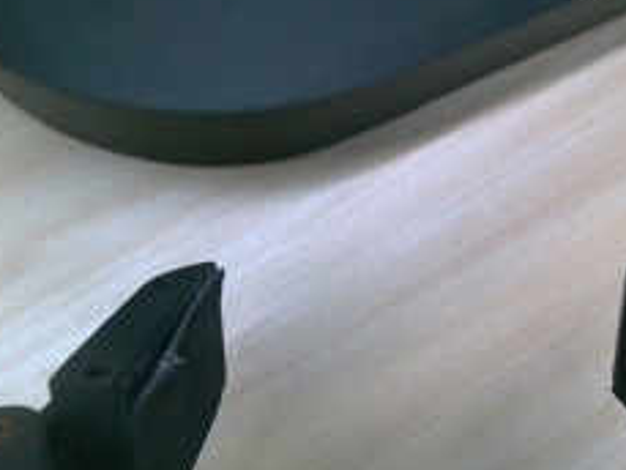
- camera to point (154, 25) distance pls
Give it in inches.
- 5.9 in
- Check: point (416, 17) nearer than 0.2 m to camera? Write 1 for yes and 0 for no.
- 1
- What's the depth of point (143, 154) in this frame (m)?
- 0.139 m
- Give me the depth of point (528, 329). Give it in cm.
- 13.8 cm
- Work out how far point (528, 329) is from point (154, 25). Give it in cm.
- 11.6 cm
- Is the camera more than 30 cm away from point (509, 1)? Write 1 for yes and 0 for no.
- 0
